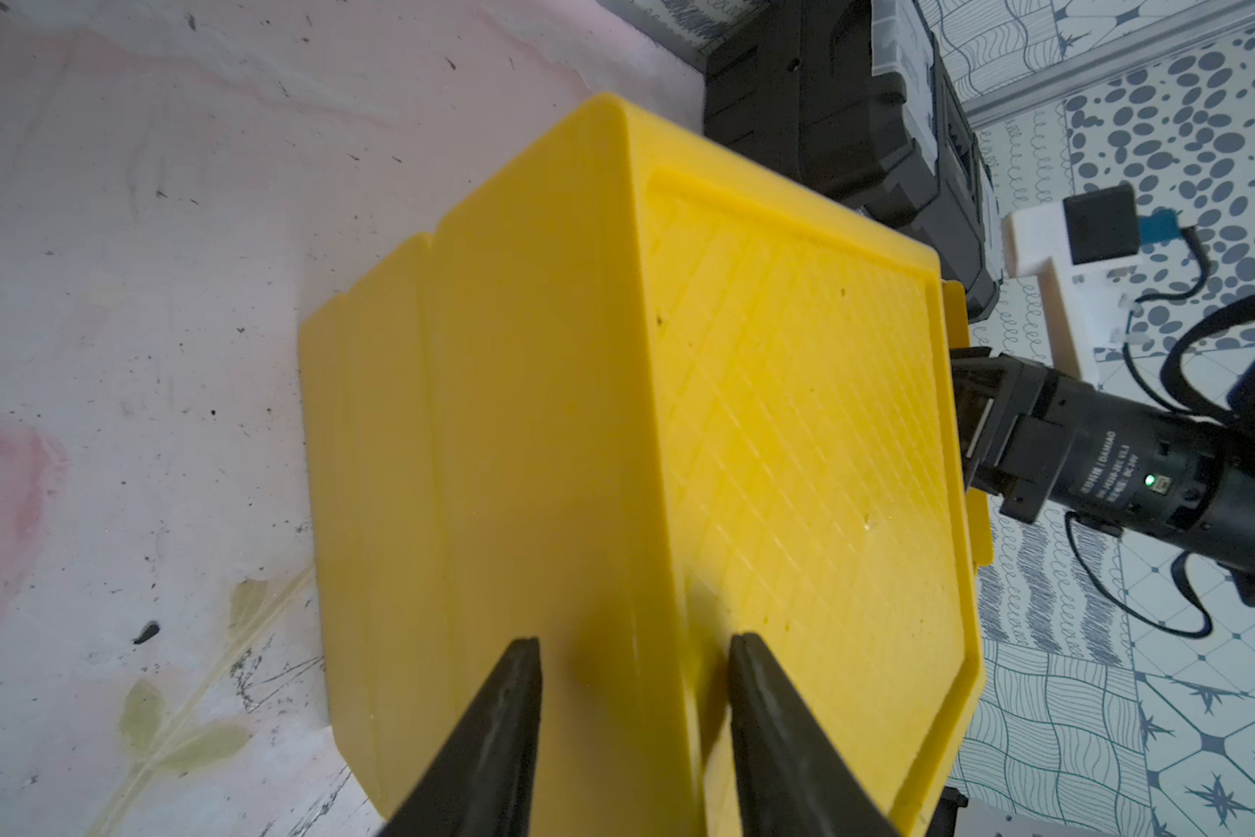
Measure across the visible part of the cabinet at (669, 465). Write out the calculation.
Real size: about 27.9 cm
Edges: (309, 465), (959, 465)
Apparent size = 959 - 309 = 650 px
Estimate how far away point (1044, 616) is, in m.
0.639
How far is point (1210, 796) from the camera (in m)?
0.544
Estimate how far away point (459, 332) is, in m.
0.119
